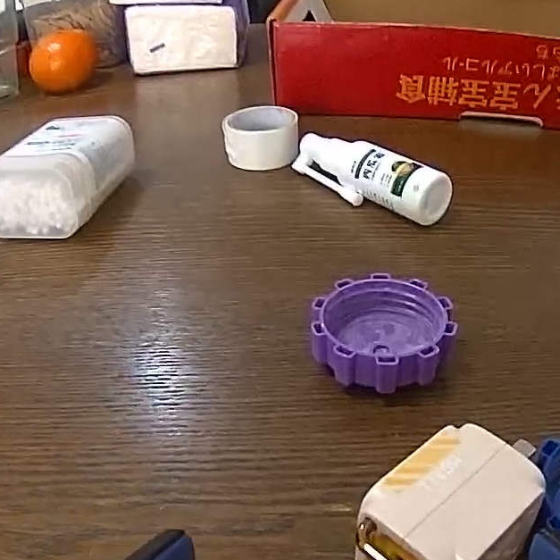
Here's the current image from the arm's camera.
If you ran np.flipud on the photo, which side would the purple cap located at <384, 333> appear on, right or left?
Right
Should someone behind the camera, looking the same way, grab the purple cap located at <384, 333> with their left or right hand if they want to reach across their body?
Left
